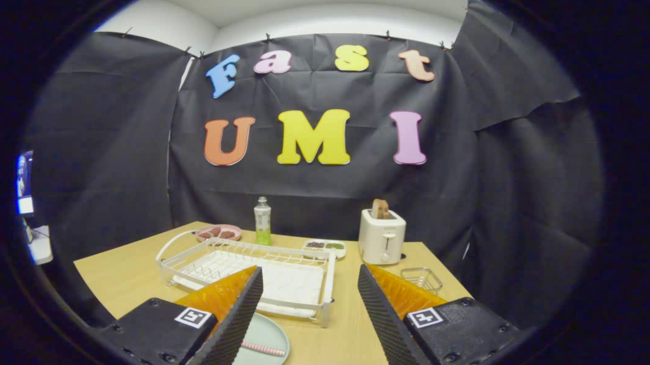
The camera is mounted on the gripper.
What is the true 3D distance from the surface at (479, 205) to the surface at (381, 98)? Give it in mm. Tell me briefly.
=> The 3D distance between the surface at (479, 205) and the surface at (381, 98) comes to 805 mm.
From this vantage point, how far off is the surface at (348, 83)? Give it in mm. Tell me briefly.
=> The surface at (348, 83) is at a depth of 904 mm.
Distance of the surface at (328, 153) from the lens? Give it in mm. Tell me briefly.
=> The estimated depth of the surface at (328, 153) from the camera is 927 mm.
